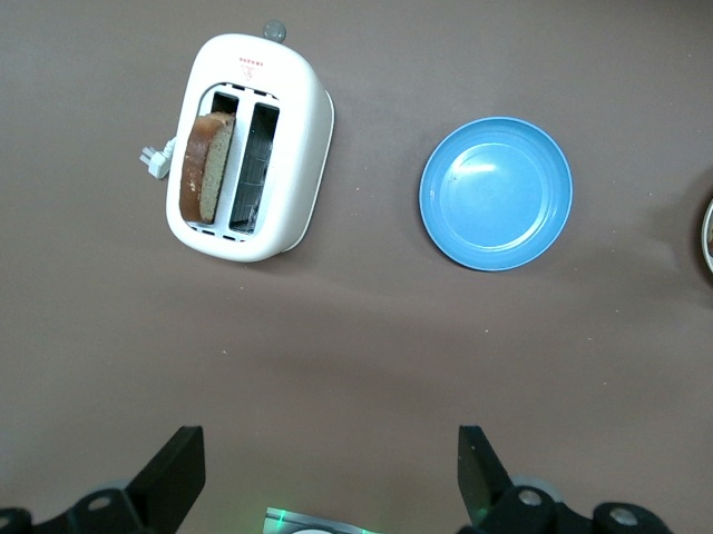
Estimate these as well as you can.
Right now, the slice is 31.2 cm from the gripper tips.
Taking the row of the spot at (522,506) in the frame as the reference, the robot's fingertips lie above it.
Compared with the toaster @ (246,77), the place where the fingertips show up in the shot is lower.
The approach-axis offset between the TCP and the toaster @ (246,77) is 26.8 cm.
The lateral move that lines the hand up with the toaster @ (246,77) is 9.9 cm left.
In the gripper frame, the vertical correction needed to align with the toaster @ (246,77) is 22.6 cm up.
